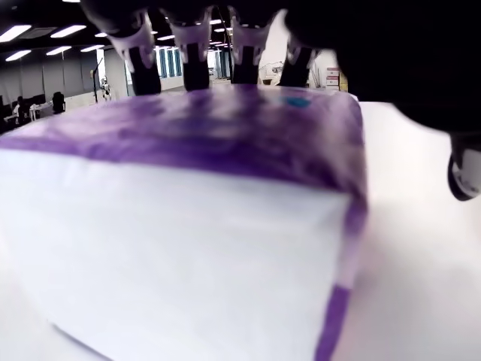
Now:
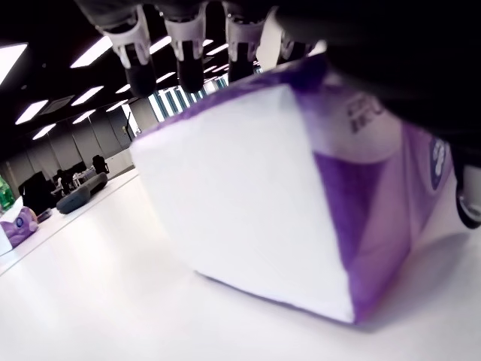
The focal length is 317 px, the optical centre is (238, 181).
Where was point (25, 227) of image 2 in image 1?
out of view
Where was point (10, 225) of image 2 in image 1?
out of view
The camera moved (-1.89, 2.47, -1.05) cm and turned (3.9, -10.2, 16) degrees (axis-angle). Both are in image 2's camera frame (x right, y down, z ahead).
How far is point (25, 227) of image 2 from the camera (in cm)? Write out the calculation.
In image 1: out of view, so can't triangulate
Estimated depth ≈ 55.9 cm
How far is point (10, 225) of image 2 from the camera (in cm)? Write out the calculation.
In image 1: out of view, so can't triangulate
Estimated depth ≈ 52.0 cm
